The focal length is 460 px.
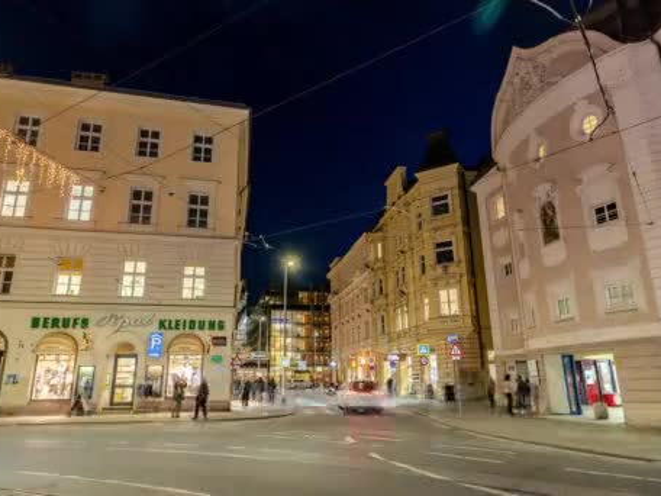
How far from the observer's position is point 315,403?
1343 inches

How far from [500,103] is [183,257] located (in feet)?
62.6

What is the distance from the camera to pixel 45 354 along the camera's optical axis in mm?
22800

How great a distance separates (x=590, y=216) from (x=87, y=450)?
1949 centimetres

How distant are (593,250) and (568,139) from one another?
4.90 meters

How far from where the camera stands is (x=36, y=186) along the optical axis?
24.3 meters

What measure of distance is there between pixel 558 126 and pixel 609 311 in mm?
8243

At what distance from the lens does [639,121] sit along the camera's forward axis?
55.6 feet

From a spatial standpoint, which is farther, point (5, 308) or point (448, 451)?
point (5, 308)

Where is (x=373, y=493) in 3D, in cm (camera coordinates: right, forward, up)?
(66, 708, -381)

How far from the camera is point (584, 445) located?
1236 centimetres

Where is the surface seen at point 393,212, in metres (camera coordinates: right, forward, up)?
(6.17, 44.69, 3.47)

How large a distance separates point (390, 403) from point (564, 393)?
12.8 metres

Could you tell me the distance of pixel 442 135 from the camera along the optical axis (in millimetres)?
39377

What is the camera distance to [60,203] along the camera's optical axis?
24.2 metres

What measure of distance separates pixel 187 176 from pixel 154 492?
70.6 ft

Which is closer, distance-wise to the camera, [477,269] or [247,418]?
[247,418]

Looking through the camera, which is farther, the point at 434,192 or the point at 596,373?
the point at 434,192

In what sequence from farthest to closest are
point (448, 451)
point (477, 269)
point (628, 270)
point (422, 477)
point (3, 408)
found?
point (477, 269)
point (3, 408)
point (628, 270)
point (448, 451)
point (422, 477)

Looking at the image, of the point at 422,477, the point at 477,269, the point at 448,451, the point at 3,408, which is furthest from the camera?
the point at 477,269

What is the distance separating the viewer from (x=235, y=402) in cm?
3437

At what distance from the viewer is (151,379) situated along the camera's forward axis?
23.5 metres

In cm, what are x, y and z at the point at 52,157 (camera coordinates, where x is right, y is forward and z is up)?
(-1513, 2470, 494)
